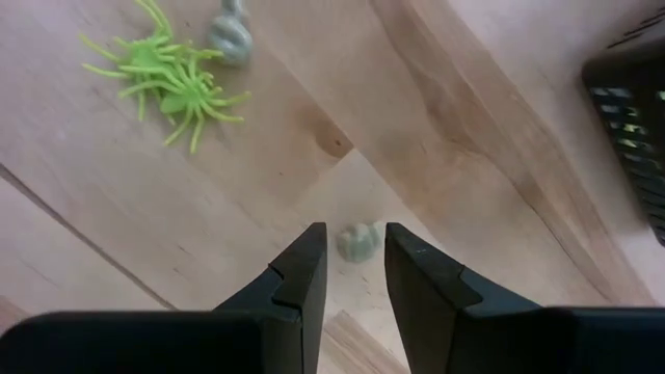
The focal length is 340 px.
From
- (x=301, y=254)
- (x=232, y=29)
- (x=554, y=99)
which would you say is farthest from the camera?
(x=554, y=99)

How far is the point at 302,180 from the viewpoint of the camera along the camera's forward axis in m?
0.116

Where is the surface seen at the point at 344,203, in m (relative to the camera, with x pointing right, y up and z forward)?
(0.005, -0.007, 0.120)

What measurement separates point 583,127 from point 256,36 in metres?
0.124

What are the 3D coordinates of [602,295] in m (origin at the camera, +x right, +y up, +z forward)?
(0.118, -0.049, 0.145)

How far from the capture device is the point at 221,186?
11.3 centimetres

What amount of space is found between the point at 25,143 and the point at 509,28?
6.34 inches

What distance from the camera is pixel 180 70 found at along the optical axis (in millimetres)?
100

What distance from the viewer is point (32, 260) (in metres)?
0.109

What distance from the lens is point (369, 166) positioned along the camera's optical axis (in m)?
0.119

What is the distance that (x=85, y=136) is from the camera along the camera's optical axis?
0.104 m

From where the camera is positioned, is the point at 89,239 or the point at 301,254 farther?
the point at 89,239

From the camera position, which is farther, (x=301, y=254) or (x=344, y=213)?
(x=344, y=213)

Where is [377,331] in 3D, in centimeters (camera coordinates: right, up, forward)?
(1.9, -5.8, 13.3)

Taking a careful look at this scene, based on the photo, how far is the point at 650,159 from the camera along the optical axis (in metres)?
0.112

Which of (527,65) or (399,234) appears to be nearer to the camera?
(399,234)

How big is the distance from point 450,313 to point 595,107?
0.108m

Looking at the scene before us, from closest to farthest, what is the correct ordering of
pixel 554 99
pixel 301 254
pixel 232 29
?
pixel 301 254, pixel 232 29, pixel 554 99

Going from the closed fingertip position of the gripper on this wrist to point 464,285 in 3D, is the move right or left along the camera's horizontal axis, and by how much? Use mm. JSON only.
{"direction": "right", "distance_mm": 16}

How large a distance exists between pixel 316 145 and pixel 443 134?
4.6cm

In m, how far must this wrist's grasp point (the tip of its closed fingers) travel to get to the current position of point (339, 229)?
0.015

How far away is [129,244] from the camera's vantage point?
0.112 metres

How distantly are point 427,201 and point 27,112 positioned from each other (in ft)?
0.432

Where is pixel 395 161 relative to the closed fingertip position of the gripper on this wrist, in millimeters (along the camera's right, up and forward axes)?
(13, 26, 11)

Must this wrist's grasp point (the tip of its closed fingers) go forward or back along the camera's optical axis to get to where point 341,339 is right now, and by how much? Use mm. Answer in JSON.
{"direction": "forward", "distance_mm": 22}

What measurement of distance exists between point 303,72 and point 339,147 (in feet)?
0.089

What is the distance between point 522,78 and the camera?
12.0 cm
